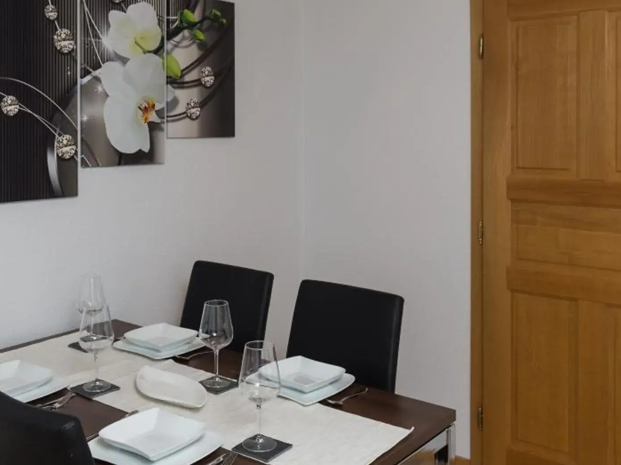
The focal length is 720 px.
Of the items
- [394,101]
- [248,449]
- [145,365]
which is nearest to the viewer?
[248,449]

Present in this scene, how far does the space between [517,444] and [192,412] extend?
1868mm

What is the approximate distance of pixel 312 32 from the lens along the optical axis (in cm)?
371

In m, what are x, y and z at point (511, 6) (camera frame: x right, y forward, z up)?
(0.85, 3.07, 0.97)

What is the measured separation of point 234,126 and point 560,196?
1447mm

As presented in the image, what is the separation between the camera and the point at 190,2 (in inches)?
120

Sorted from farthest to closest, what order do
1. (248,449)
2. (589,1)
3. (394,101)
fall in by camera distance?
(394,101) > (589,1) > (248,449)

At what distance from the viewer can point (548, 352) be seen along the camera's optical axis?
3.18m

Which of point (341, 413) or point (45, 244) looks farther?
point (45, 244)

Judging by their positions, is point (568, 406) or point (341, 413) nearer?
point (341, 413)

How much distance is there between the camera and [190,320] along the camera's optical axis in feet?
9.40

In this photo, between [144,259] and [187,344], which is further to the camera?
[144,259]

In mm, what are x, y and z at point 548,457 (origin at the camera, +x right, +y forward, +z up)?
(974, 3227, -920)

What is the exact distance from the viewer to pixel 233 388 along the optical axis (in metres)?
2.11

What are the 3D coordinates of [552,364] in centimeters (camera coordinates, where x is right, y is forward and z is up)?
(99, 318, -53)

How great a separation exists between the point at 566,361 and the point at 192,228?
166 centimetres

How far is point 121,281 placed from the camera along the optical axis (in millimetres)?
2866

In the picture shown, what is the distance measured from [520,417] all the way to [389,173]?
47.5 inches

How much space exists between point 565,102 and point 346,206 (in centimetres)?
116

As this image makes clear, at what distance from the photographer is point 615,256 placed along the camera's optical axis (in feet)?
9.79

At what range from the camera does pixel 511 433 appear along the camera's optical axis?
3320mm

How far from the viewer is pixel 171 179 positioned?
10.0ft

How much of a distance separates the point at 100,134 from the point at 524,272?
6.09ft
